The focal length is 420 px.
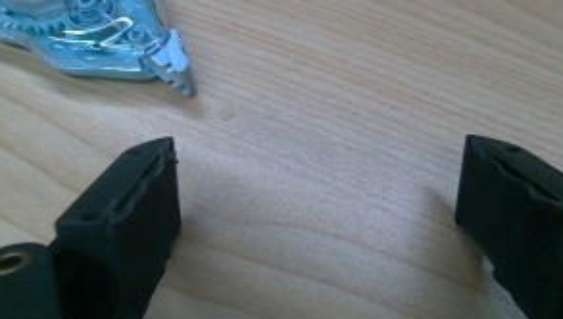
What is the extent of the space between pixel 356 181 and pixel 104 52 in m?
0.081

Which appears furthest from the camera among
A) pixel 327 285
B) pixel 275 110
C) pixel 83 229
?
pixel 275 110

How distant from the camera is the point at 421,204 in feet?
0.359

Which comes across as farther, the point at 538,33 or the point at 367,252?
the point at 538,33

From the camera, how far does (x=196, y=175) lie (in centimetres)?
11.3

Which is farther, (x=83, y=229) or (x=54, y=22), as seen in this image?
(x=54, y=22)

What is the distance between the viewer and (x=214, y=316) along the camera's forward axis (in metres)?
0.098

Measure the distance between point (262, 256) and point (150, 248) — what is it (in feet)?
0.116

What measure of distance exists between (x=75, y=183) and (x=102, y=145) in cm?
1.3

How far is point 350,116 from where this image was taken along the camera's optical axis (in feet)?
0.397

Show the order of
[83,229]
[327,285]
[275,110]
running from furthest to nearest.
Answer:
[275,110]
[327,285]
[83,229]

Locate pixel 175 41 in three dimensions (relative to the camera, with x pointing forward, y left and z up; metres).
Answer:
(0.115, 0.029, 0.033)

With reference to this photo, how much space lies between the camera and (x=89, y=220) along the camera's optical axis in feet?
0.204

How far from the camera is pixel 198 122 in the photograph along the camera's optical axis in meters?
0.120

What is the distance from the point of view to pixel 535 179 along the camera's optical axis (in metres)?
0.070

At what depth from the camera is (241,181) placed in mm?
112

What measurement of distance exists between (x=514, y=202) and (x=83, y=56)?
116 mm

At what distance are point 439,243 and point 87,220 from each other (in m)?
0.081

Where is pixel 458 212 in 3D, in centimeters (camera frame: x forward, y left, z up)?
(10.6, -4.4, -1.3)

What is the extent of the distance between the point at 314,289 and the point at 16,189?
8.1 centimetres

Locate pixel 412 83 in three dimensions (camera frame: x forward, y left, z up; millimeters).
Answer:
(126, -40, 23)

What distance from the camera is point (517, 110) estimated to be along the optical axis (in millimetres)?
122

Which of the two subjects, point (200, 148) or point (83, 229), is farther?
point (200, 148)
